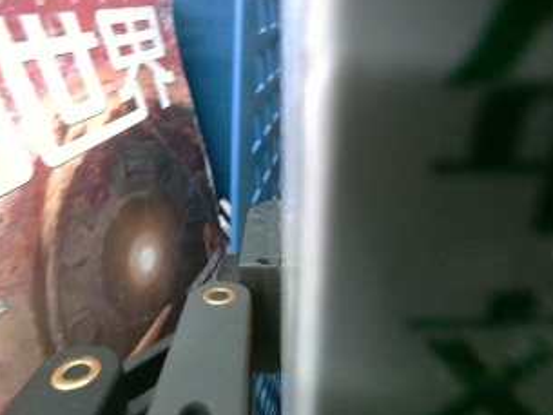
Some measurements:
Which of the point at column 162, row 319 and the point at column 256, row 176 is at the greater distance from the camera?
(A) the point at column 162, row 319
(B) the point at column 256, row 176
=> A
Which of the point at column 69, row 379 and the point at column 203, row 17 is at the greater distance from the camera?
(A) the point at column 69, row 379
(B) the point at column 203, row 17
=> B
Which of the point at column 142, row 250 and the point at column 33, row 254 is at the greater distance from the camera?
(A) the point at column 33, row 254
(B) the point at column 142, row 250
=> B
